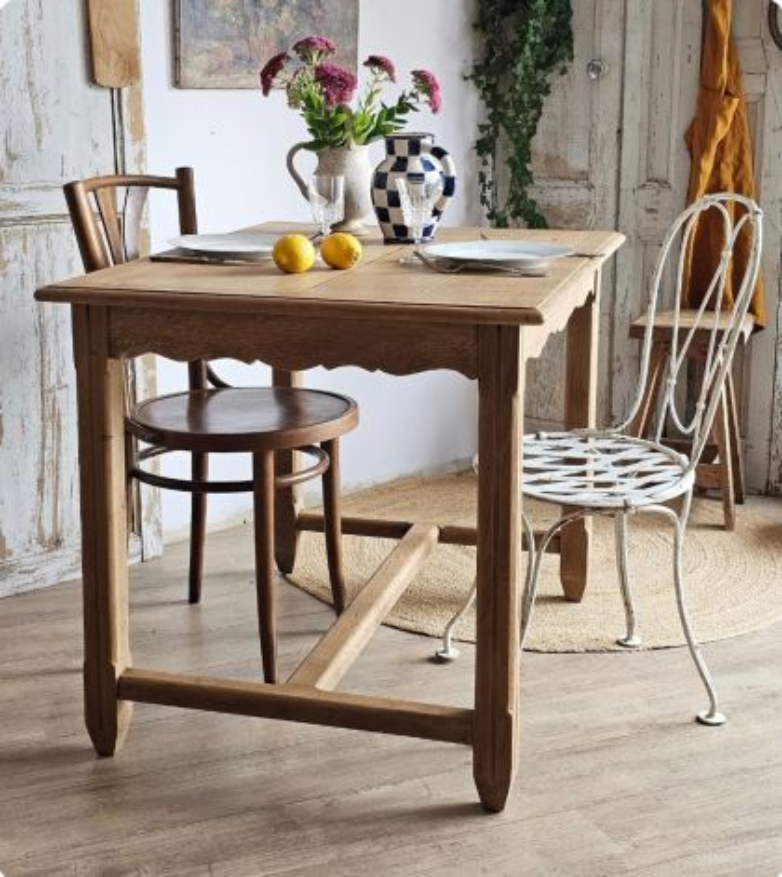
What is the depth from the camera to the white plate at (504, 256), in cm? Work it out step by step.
Edge pixels: (416, 254), (572, 254)
Real size parallel to the image plane ≈ 29.7 cm
Size in pixels = 572 − 416 = 156 px
Focal length ≈ 1460 px
Distance = focal length × real size ÷ size in pixels = 1460 × 29.7 ÷ 156 = 278.0 cm
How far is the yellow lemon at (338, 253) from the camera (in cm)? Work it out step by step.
Edge pixels: (319, 250), (362, 250)
Real size parallel to the image plane ≈ 7.9 cm
Size in pixels = 362 − 319 = 43 px
Distance = focal length × real size ÷ size in pixels = 1460 × 7.9 ÷ 43 = 268.2 cm
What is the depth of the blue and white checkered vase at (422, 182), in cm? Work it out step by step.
Edge pixels: (410, 132), (410, 243)
Real size parallel to the image plane ≈ 23.5 cm
Size in pixels = 243 − 132 = 111 px
Distance = focal length × real size ÷ size in pixels = 1460 × 23.5 ÷ 111 = 309.1 cm
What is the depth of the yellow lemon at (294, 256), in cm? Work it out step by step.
Edge pixels: (272, 254), (316, 254)
Real size parallel to the image plane ≈ 8.1 cm
Size in pixels = 316 − 272 = 44 px
Distance = focal length × real size ÷ size in pixels = 1460 × 8.1 ÷ 44 = 268.8 cm
